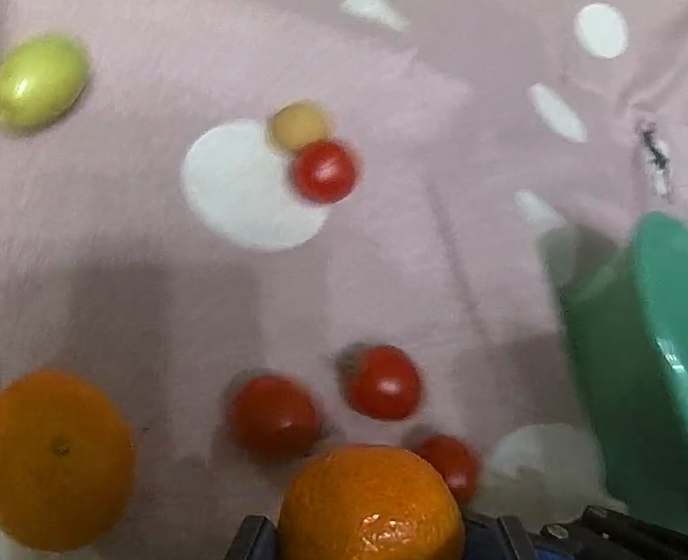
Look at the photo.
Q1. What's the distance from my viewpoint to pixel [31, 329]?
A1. Approx. 15.6 centimetres.

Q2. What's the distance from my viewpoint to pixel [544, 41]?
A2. Approx. 51.0 centimetres.

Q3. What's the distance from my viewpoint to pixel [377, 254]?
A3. Approx. 24.4 centimetres.

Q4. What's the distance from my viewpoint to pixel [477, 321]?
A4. Approx. 23.7 centimetres.

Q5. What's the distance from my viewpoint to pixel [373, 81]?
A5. Approx. 28.8 centimetres.

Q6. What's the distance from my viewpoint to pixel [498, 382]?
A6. Approx. 22.1 centimetres.

